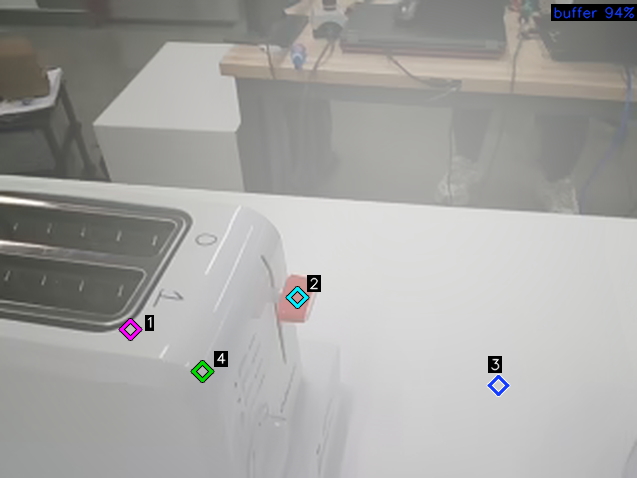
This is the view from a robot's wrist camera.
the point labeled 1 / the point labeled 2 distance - 114 millimetres
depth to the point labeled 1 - 317 millimetres
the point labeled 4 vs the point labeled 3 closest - the point labeled 4
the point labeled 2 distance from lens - 393 millimetres
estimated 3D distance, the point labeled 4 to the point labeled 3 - 350 millimetres
